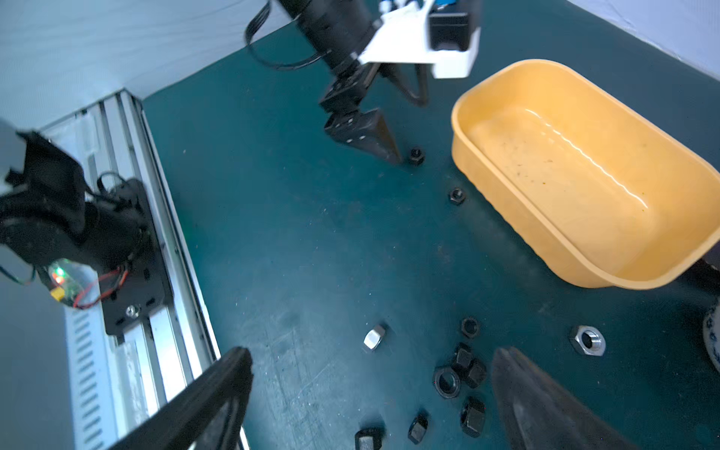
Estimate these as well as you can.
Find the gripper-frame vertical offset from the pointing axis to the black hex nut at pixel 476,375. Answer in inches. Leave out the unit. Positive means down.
5.4
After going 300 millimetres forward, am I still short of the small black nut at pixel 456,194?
No
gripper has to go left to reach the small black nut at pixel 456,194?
No
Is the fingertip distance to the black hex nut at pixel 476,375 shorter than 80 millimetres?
No
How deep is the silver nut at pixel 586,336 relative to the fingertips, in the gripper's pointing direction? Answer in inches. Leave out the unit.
4.5
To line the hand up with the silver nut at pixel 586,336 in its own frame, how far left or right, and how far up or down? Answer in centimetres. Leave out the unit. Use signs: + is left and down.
[-21.5, 11.9]
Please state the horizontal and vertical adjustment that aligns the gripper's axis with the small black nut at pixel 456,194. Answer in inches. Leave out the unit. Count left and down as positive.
[-4.4, 1.2]
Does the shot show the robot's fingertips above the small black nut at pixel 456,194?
No
